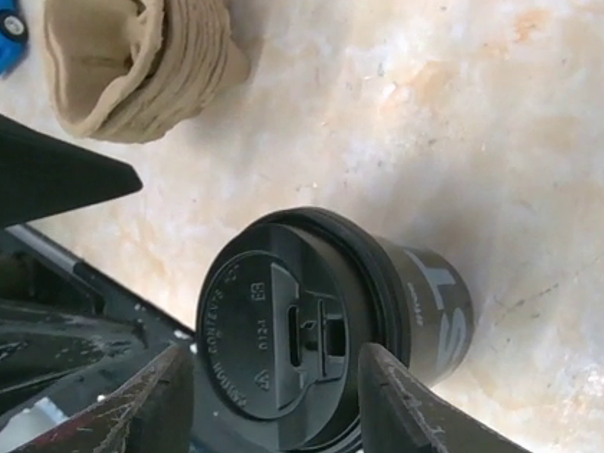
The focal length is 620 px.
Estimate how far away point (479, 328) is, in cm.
28.0
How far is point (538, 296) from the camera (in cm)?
26.4
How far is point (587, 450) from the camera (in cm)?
25.3
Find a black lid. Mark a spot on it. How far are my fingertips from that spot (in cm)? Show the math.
Where the fingertips would meet: pixel (275, 356), depth ~ 14.9 cm
Black lid: pixel (285, 327), depth ~ 21.5 cm
Forward = object depth - fingertip depth = 21.5 - 14.9 = 6.6 cm
Right of the fingertips ~ 0.2 cm
Down from the fingertips ~ -0.1 cm
Total distance = sqrt(forward**2 + right**2 + down**2) = sqrt(6.6**2 + 0.2**2 + (-0.1)**2) = 6.6 cm
